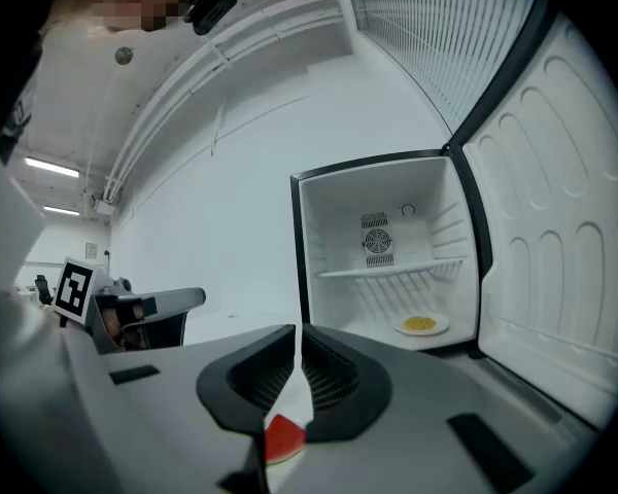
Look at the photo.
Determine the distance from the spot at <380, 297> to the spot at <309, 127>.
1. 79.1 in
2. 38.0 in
2
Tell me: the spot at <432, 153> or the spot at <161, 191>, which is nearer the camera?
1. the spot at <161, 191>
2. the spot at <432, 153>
2
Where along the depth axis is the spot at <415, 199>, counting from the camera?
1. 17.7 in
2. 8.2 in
1
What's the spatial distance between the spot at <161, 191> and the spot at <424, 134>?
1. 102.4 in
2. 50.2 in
1
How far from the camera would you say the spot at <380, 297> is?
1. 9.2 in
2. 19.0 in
2
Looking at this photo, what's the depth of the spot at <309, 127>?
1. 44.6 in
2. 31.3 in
2
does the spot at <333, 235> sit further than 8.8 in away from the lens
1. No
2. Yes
2
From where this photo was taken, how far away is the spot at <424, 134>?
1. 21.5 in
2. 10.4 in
1
